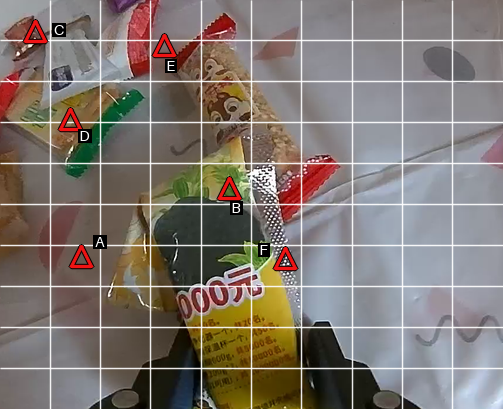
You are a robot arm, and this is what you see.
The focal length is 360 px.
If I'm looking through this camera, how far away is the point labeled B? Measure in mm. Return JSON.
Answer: {"value_mm": 110}
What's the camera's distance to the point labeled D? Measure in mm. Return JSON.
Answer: {"value_mm": 181}
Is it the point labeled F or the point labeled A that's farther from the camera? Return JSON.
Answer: {"value": "point labeled A"}
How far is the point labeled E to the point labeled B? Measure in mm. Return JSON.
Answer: {"value_mm": 161}
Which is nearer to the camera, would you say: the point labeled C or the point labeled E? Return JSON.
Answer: {"value": "point labeled E"}
